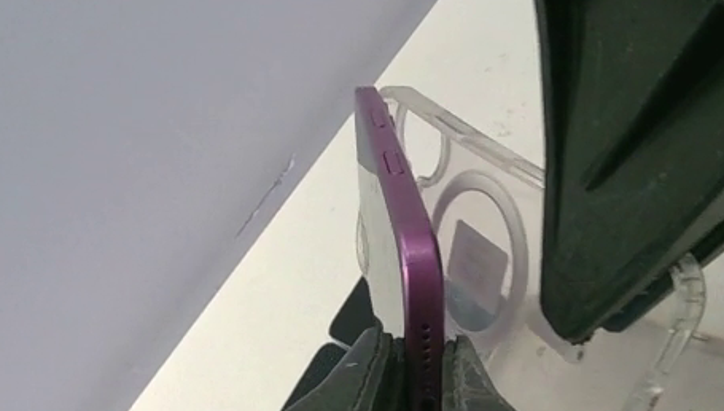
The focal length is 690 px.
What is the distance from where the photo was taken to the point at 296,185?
71.2 cm

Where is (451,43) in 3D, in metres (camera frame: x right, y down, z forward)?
(0.086, -0.152, 0.664)

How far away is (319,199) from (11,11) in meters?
0.282

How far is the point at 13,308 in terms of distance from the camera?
2.062 ft

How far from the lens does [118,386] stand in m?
0.683

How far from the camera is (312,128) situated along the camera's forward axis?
74.0cm

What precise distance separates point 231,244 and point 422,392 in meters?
0.606

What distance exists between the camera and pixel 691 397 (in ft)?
0.924

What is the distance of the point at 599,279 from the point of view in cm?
14.4

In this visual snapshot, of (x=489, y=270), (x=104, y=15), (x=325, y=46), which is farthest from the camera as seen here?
(x=325, y=46)

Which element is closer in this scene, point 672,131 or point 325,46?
point 672,131

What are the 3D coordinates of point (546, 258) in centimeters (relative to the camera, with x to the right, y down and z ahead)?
(4.3, 1.2, 15.4)

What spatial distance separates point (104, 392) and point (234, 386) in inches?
7.75

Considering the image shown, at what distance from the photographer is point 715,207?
0.125m

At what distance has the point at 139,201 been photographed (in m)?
0.666

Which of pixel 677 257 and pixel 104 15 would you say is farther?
pixel 104 15

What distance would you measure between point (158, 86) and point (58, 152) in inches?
4.02

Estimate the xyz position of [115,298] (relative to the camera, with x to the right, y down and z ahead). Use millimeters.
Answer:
(-228, 89, 670)

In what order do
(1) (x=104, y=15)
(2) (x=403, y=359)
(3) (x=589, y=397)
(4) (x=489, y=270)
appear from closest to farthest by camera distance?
(2) (x=403, y=359)
(4) (x=489, y=270)
(3) (x=589, y=397)
(1) (x=104, y=15)

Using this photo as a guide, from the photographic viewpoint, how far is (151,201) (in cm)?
67.2

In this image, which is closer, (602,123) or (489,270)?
(602,123)

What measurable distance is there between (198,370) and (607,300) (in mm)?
518

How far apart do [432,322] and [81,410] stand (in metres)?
0.638
